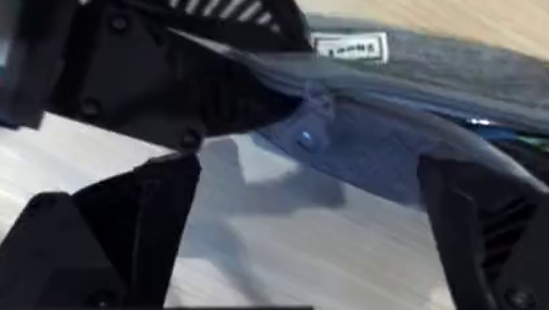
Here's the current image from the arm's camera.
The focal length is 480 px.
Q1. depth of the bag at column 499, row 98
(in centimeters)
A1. About 18.9 centimeters.

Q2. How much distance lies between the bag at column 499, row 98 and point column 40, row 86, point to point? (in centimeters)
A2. About 16.4 centimeters.

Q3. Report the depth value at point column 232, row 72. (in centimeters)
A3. About 19.6 centimeters.

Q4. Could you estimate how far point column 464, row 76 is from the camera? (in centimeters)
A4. About 20.6 centimeters.

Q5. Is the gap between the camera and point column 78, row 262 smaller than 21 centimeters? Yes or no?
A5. Yes.

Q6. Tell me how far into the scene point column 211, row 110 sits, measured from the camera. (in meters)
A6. About 0.187 meters.

